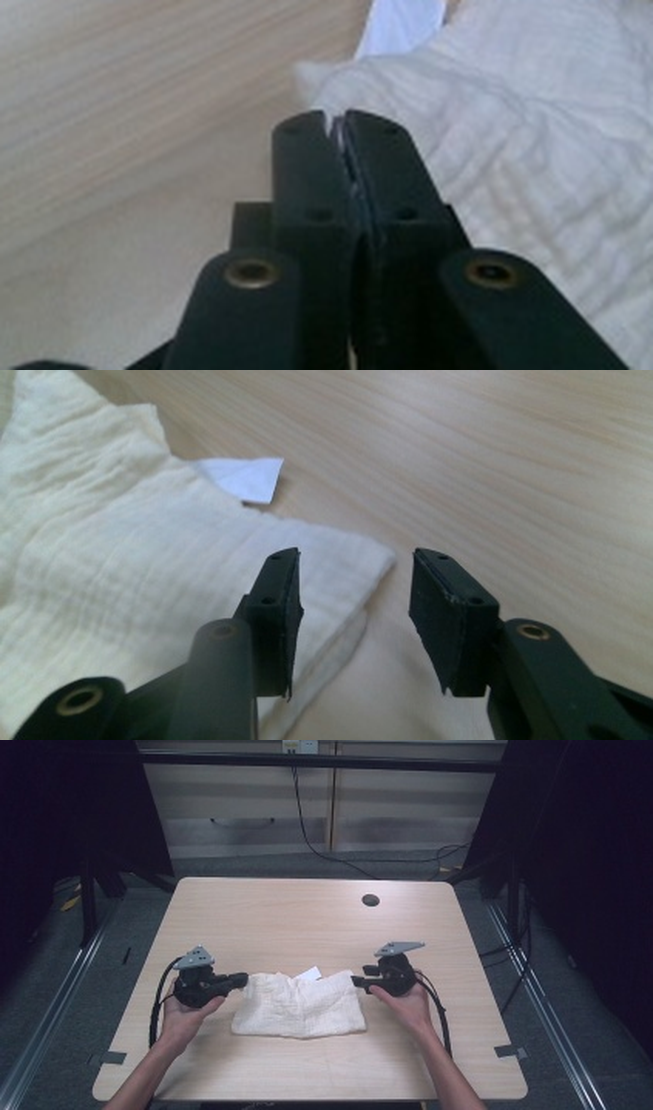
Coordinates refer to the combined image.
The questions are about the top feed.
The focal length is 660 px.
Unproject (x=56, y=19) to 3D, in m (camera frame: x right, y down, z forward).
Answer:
(-0.091, -0.055, 0.212)

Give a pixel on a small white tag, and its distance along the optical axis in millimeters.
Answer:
[404,10], 255 millimeters

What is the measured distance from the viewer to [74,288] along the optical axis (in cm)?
16.4

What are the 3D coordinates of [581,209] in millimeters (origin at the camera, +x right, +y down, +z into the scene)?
(76, 7, 208)

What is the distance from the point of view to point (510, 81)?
0.777ft

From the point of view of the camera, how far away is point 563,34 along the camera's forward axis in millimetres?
256

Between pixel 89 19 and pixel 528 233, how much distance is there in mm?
157

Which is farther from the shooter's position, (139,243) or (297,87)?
(297,87)

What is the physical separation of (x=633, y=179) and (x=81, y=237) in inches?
6.65

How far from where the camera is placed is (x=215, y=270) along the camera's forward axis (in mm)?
74

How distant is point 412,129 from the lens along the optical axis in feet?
0.69

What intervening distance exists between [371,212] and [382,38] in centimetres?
16.8

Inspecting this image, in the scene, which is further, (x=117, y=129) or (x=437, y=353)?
(x=117, y=129)

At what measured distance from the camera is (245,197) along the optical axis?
19.2cm

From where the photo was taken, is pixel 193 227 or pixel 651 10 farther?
pixel 651 10

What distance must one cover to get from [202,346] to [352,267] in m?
0.03

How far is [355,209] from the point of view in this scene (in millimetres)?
91

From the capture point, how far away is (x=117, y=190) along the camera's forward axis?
0.599 feet

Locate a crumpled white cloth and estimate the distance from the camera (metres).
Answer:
[603, 108], 0.237 metres
